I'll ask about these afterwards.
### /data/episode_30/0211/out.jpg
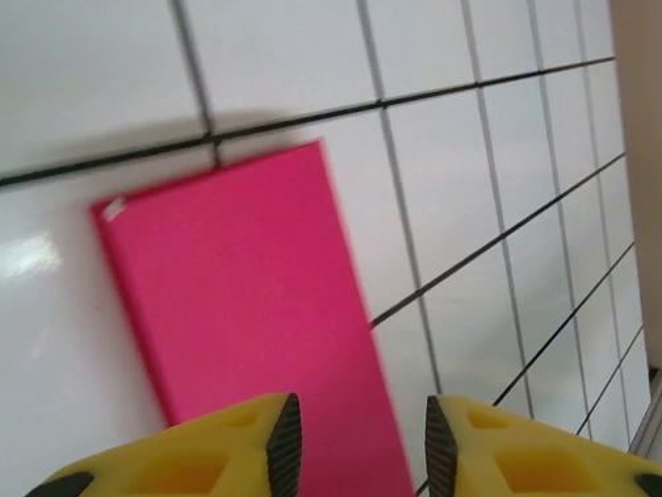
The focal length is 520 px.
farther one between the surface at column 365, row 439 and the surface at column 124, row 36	The surface at column 365, row 439.
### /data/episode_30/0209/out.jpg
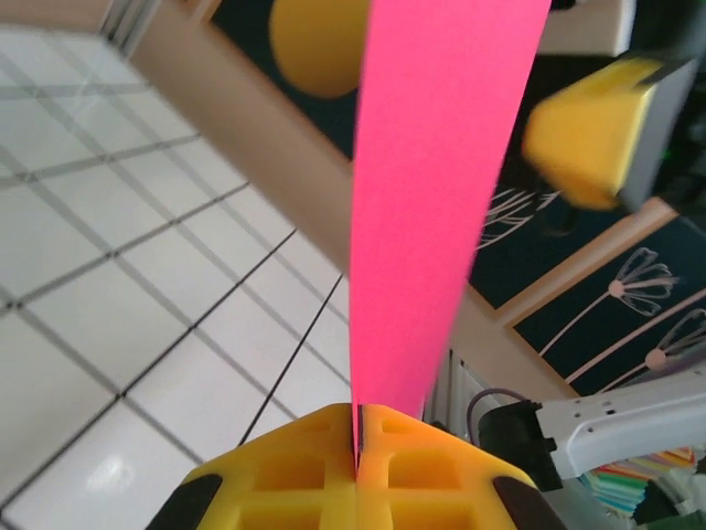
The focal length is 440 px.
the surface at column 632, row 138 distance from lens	0.148 m.
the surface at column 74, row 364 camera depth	0.318 m.
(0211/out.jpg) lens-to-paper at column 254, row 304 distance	0.177 m.
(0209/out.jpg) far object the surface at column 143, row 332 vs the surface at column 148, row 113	The surface at column 148, row 113.
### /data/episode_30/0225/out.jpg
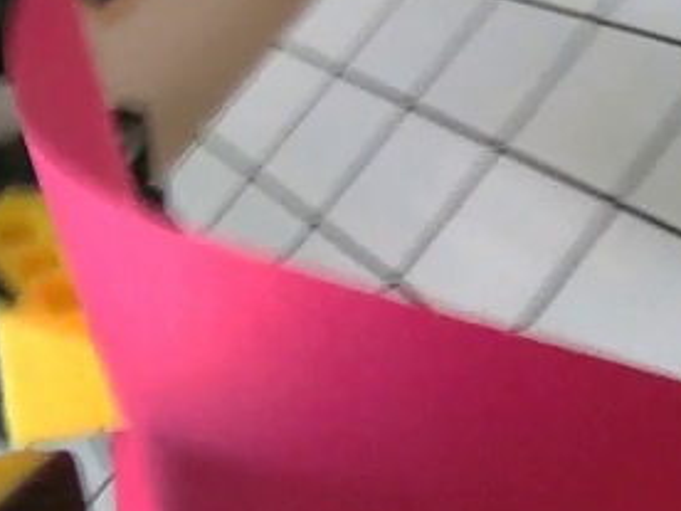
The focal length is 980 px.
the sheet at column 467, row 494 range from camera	0.092 m.
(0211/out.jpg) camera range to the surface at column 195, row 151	0.184 m.
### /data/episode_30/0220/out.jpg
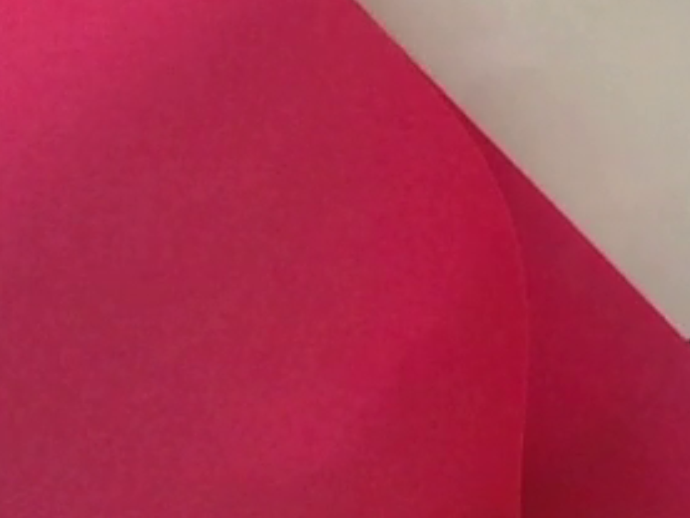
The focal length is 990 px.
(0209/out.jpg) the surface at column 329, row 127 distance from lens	0.698 m.
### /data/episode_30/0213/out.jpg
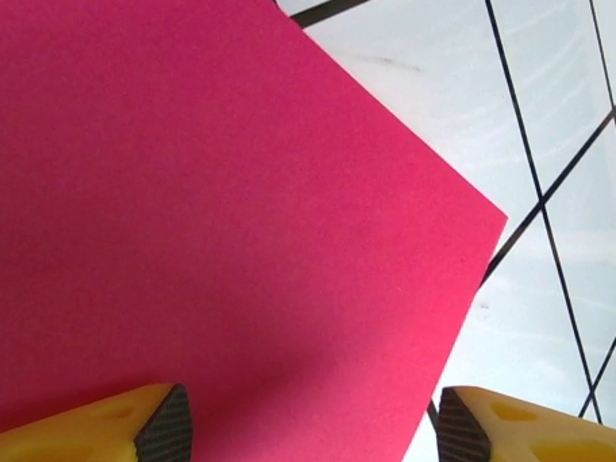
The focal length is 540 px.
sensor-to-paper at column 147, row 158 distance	0.101 m.
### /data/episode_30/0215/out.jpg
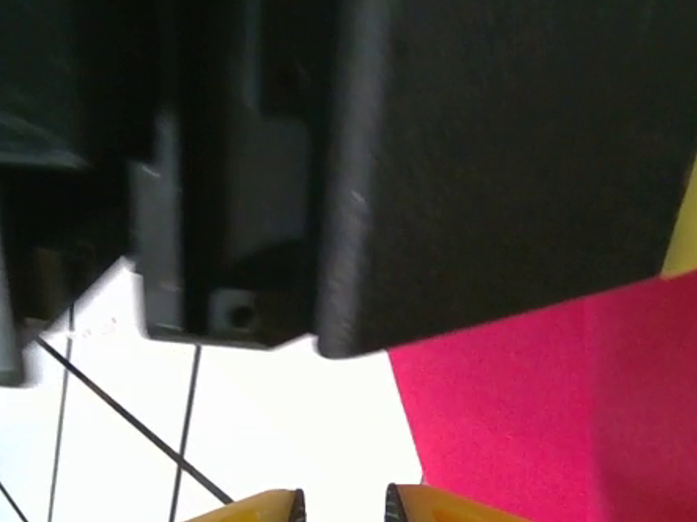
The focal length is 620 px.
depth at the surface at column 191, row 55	0.060 m.
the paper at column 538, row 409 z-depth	0.131 m.
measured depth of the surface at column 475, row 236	0.060 m.
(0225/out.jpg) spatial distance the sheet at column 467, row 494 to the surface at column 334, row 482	0.013 m.
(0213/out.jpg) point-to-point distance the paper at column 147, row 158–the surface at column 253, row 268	0.033 m.
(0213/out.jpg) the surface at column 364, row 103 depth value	0.142 m.
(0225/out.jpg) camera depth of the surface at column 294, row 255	0.650 m.
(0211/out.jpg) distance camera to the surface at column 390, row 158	0.260 m.
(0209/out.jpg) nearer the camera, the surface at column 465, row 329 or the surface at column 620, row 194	The surface at column 620, row 194.
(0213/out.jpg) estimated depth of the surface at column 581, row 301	0.243 m.
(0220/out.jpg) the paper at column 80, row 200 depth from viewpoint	0.142 m.
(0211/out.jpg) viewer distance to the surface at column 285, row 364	0.188 m.
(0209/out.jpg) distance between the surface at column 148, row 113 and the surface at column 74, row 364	0.405 m.
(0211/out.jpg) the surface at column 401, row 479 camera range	0.237 m.
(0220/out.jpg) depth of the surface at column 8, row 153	0.147 m.
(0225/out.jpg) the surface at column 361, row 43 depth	0.731 m.
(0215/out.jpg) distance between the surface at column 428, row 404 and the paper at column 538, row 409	0.028 m.
